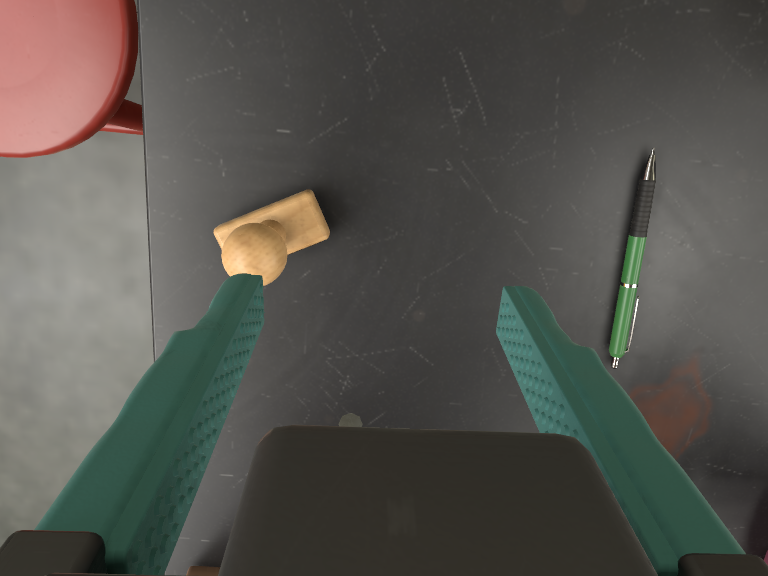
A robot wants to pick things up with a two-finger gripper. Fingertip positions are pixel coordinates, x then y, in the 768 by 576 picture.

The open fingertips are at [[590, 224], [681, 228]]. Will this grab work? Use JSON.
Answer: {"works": true}

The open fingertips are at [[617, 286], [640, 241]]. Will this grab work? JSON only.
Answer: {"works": false, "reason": "too_narrow"}

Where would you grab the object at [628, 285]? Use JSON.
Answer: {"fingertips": [[604, 263], [653, 264]]}

